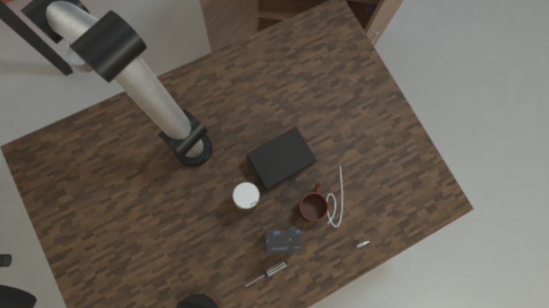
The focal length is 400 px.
[request] I need the actual distance from the screwdriver located at (270, 271) to the mug located at (313, 206), not the on-screen one.
A. 0.13 m
B. 0.24 m
[reply] B
[request] Estimate how far from the lens the jar located at (246, 196) is.
A. 2.00 m
B. 1.12 m
[reply] B
[request] What distance separates the mug located at (313, 206) from the camera?
A. 1.26 m
B. 2.56 m
C. 0.62 m
[reply] A
